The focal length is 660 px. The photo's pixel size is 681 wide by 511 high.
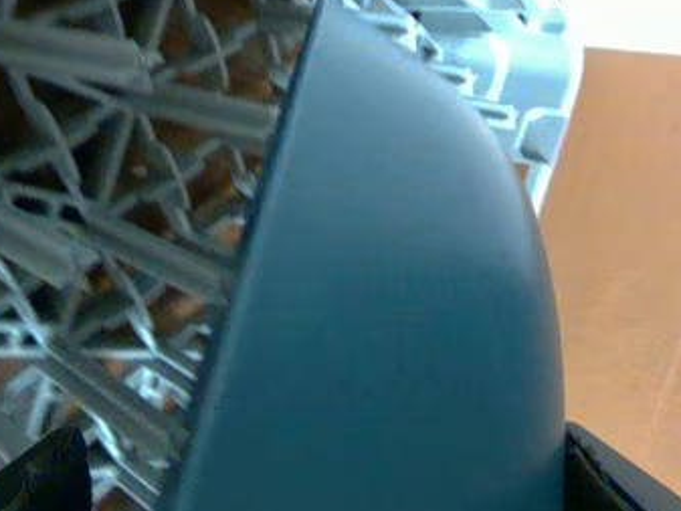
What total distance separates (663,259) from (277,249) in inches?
21.51

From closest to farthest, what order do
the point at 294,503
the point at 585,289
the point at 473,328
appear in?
the point at 294,503
the point at 473,328
the point at 585,289

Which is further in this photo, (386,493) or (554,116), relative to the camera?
(554,116)

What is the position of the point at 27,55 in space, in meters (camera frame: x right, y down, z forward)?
(-0.091, -0.058, 0.185)

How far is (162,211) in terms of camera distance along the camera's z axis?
0.911 ft

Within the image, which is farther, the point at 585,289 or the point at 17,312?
the point at 585,289

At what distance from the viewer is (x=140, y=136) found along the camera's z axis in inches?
10.00

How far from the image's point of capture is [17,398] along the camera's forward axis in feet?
0.808

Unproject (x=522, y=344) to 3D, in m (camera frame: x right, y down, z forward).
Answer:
(0.025, 0.012, 0.090)

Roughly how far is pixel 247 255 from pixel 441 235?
1.15 inches

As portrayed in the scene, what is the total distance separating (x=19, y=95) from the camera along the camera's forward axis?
0.696 ft

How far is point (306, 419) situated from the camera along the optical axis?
6.8 centimetres

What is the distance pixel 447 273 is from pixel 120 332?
0.739ft

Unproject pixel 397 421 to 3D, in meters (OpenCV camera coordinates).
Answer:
(0.006, 0.018, 0.074)

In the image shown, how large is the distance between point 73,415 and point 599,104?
0.524m

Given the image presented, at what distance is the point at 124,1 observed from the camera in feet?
0.768

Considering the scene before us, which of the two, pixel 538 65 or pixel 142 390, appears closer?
pixel 142 390

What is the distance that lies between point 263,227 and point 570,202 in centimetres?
56.8

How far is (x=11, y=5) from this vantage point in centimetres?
20.0

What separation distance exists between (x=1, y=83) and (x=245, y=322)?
0.185 m

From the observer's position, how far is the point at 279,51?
0.986 feet

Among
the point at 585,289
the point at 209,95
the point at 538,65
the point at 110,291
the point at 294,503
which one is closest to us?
the point at 294,503

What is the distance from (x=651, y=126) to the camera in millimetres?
575
